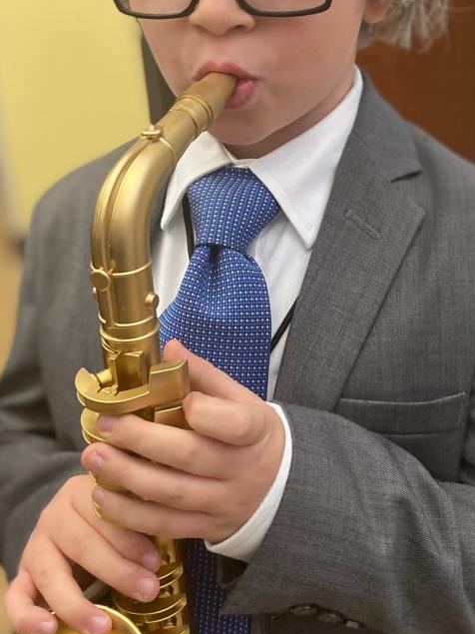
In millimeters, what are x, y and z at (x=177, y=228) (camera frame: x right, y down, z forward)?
(-45, -67, 765)

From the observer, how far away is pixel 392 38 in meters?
0.73

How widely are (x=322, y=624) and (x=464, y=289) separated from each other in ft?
0.97

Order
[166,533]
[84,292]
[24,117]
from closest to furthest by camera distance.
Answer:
[166,533] < [84,292] < [24,117]

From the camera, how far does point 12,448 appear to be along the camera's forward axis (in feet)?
2.85

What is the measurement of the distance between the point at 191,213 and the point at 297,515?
239 millimetres

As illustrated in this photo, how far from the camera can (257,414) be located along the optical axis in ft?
2.01

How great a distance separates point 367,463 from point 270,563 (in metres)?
0.09

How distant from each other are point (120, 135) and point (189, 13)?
0.20m

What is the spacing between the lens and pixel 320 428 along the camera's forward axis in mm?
668

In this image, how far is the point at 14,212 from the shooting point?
188cm

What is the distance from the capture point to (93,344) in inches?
30.6

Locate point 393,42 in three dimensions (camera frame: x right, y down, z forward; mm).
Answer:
(116, -203, 740)

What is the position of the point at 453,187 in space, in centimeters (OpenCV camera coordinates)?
(16, -10, 73)

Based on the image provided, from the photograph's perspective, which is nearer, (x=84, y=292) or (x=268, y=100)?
(x=268, y=100)

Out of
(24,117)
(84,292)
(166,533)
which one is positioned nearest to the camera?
(166,533)

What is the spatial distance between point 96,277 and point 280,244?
0.17 meters

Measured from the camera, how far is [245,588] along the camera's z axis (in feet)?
2.24

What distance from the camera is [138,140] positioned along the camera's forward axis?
62 cm

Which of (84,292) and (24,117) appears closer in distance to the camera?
(84,292)

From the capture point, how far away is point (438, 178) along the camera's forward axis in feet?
2.43

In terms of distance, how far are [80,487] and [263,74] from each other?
0.31m
